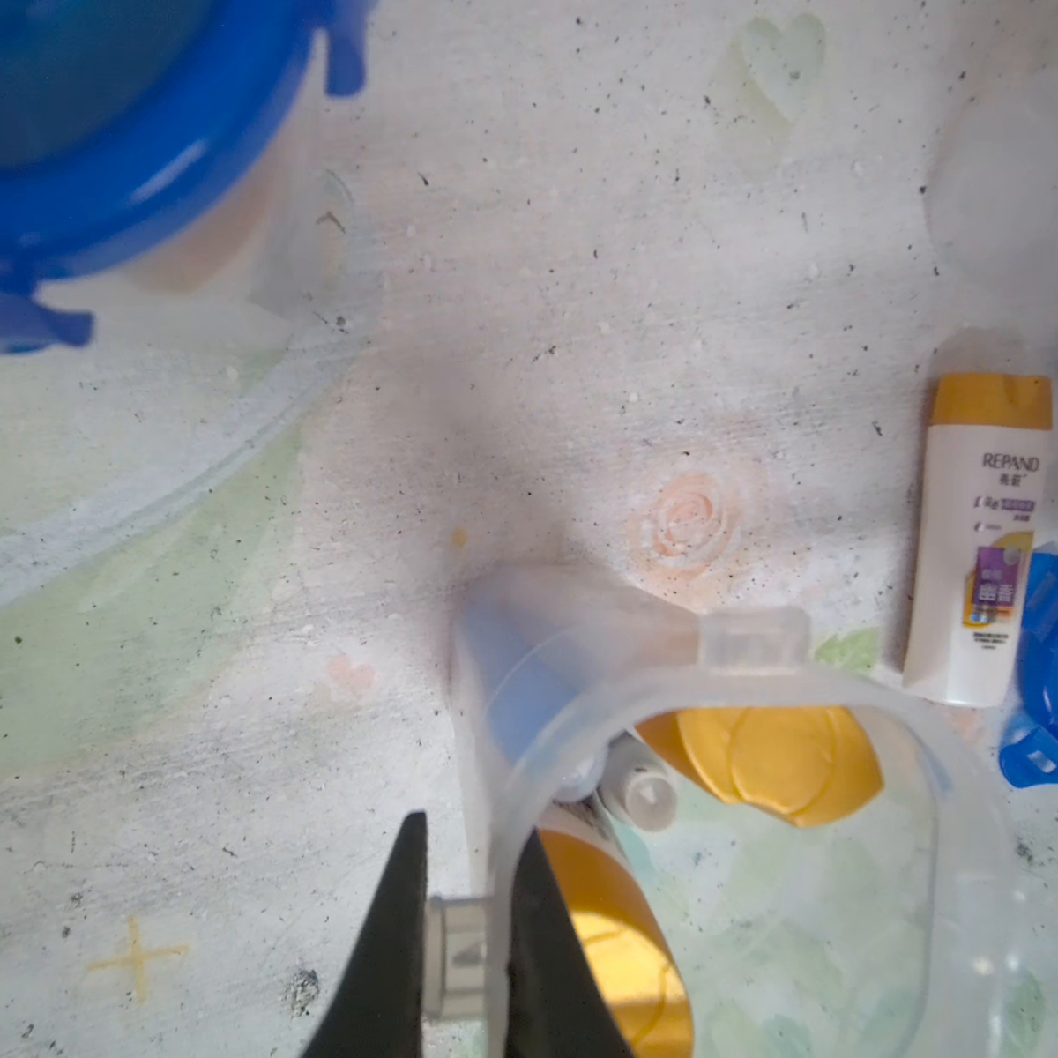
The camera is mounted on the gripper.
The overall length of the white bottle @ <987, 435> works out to 11.8 cm.
